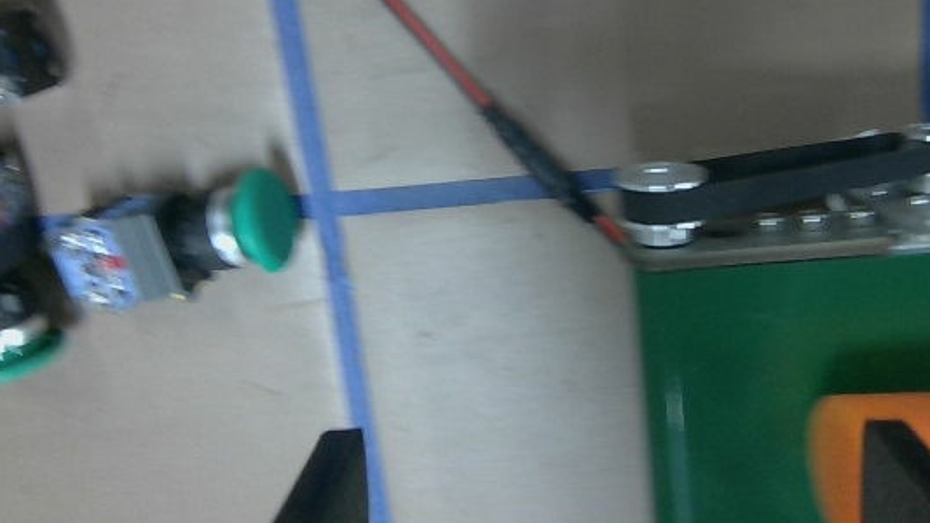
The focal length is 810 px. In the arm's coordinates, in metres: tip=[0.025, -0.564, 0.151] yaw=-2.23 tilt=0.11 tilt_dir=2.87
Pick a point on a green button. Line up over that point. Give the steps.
Green button: pixel (262, 210)
Going straight down, the gripper lands at: (560, 212)
Gap right in the picture ≈ -0.107 m
Gap up in the picture ≈ 0.013 m
Picture right, in the arm's axes = (cos(yaw), sin(yaw)) = (cos(-2.23), sin(-2.23)) = (-0.612, -0.790)
Picture up, in the arm's axes = (-sin(yaw), cos(yaw)) = (0.790, -0.612)
Move = gap right · picture right + gap up · picture up = -0.107 · (-0.612, -0.790) + 0.013 · (0.790, -0.612) = (0.076, 0.077) m
Goal = tip + move = (0.025, -0.564) + (0.076, 0.077) = (0.101, -0.487) m
Distance to move = √(0.076² + 0.077²) = 0.108 m
Lined up to begin with (within 0.02 m)? 0.108 ≥ 0.02, so no
